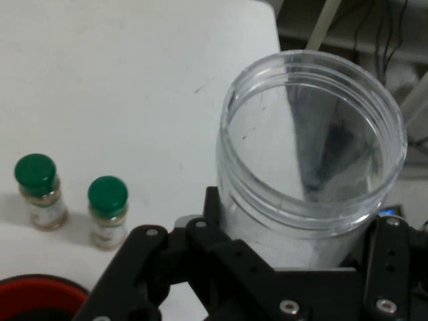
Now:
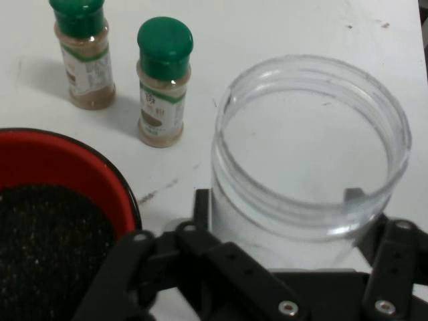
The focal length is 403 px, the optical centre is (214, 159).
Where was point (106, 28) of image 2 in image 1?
[58, 180]
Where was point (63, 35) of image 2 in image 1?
[28, 196]
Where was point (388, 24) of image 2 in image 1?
[265, 104]
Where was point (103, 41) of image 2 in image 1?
[58, 190]
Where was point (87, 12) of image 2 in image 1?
[47, 182]
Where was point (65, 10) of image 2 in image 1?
[30, 184]
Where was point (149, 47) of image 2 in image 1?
[98, 204]
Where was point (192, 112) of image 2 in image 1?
[130, 214]
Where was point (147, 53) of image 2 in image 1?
[97, 208]
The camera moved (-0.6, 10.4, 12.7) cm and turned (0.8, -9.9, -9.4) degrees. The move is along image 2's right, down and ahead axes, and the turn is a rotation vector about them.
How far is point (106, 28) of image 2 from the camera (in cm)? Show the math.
Match in image 1: (58, 180)
Lens distortion: small
With the camera's turn undone = (58, 180) rotated by (-0.8, 9.9, 9.4) degrees = (132, 165)
Shift in y = 165 - 28 = 137 px
Pixels from centre = 165 - 159 = 6 px
Depth = (focal length * move down - pixels from centre * move ahead) / shift = (403 * 10.4 - 6 * 12.7) / 137 = (4191.2 - 76.2) / 137 = 4115 / 137 = 30.0 cm
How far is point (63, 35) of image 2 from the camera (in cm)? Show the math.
Match in image 1: (28, 196)
Lens distortion: small
With the camera's turn undone = (28, 196) rotated by (-0.8, 9.9, 9.4) degrees = (103, 176)
Shift in y = 176 - 35 = 141 px
Pixels from centre = 176 - 159 = 17 px
Depth = (focal length * move down - pixels from centre * move ahead) / shift = (403 * 10.4 - 17 * 12.7) / 141 = (4191.2 - 215.9) / 141 = 3975.3 / 141 = 28.2 cm
